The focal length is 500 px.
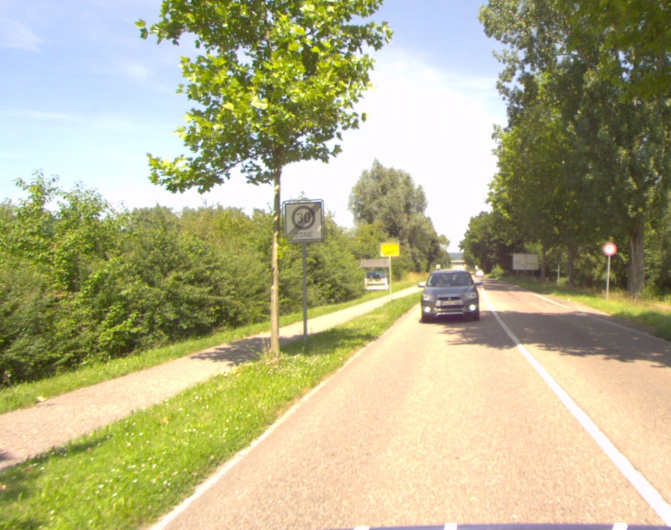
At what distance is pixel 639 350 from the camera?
8792 millimetres

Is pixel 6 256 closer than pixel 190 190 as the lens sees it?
No

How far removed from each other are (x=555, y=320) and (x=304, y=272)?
11.2 m

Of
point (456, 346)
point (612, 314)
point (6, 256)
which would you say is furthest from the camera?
point (612, 314)

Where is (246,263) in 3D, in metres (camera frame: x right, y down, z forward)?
(-2.86, -0.05, 18.99)

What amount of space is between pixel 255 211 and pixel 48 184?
551 inches

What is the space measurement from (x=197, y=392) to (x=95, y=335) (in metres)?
5.41

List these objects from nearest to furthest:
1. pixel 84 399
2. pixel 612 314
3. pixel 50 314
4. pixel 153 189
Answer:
pixel 84 399, pixel 153 189, pixel 50 314, pixel 612 314

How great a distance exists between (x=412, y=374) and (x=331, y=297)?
20.8 m

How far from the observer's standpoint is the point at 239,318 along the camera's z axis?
59.1ft

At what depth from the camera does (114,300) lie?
12.9m

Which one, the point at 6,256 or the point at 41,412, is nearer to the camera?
the point at 41,412

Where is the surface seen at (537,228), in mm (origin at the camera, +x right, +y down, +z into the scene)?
(19361, -3556, 44650)

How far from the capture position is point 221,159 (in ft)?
31.1

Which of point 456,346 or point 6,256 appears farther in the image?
point 6,256

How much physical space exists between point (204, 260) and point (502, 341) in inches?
367

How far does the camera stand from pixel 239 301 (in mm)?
18107

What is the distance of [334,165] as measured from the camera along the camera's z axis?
9.33 metres

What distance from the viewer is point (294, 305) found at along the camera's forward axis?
23.0m

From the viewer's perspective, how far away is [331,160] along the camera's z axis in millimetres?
9278

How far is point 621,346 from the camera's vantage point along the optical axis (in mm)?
9450

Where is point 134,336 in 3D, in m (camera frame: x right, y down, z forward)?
(-4.03, 1.53, 11.95)

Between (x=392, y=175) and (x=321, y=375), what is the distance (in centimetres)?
7439
